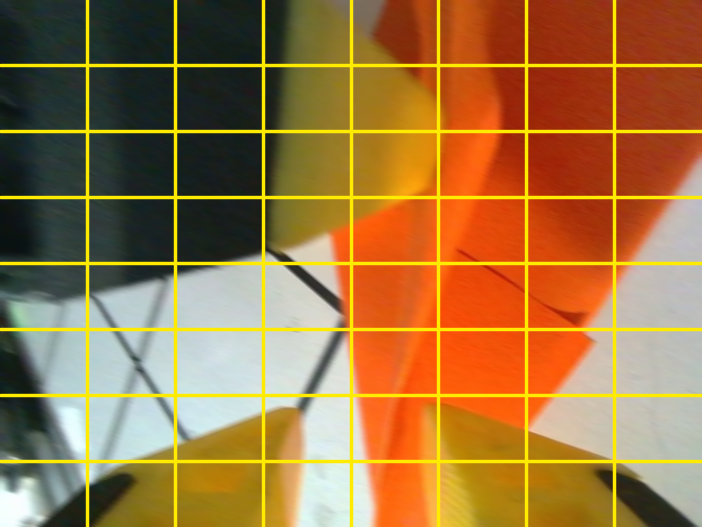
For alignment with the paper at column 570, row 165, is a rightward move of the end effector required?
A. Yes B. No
A
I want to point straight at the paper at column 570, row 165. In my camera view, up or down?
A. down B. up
B
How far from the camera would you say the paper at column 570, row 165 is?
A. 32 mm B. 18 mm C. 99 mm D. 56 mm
C
